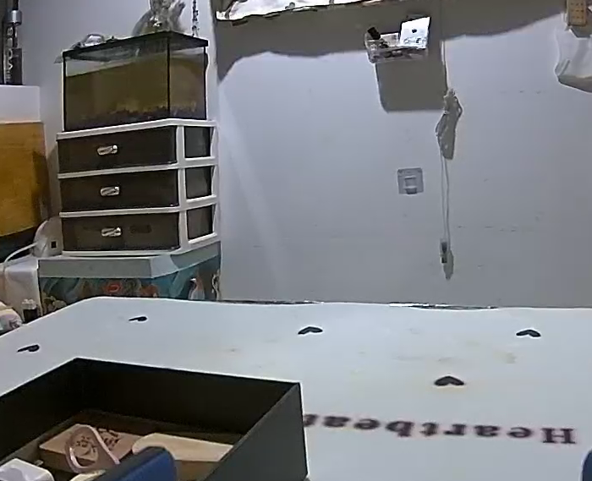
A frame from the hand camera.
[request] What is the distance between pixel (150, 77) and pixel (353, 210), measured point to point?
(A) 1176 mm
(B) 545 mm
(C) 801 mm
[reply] (B)
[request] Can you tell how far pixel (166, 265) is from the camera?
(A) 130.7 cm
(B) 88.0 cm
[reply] (A)
